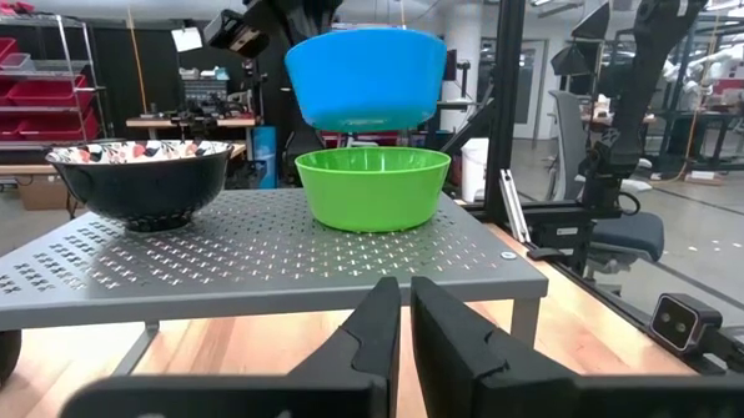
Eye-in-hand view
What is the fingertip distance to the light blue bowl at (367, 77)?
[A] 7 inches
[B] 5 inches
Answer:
[A] 7 inches
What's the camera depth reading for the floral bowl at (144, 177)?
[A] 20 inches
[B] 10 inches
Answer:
[B] 10 inches
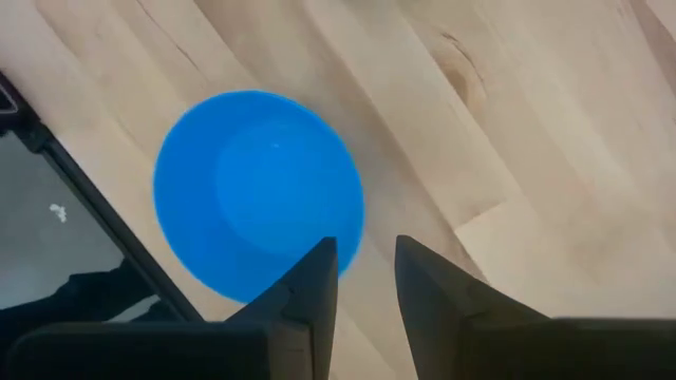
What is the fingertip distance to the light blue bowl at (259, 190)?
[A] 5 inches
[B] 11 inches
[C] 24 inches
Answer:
[A] 5 inches
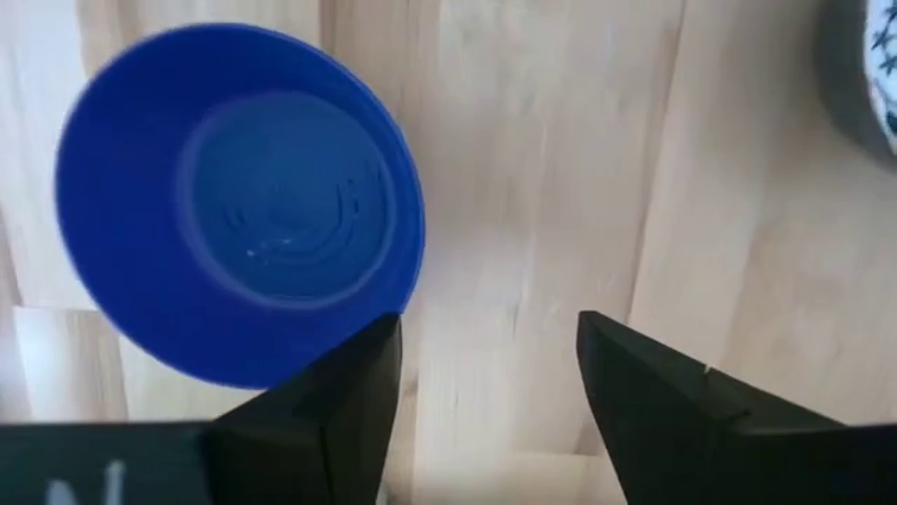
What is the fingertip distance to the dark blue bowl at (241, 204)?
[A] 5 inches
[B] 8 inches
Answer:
[A] 5 inches
